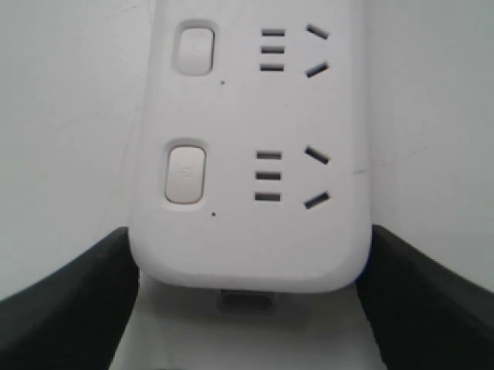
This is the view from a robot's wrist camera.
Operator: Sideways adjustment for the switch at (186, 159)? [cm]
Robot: Estimate: 1.7 centimetres to the left.
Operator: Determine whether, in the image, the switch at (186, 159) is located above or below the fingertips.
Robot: In the image, the switch at (186, 159) is above the fingertips.
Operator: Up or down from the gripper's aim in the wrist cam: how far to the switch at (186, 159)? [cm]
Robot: A correction of 3.9 centimetres up.
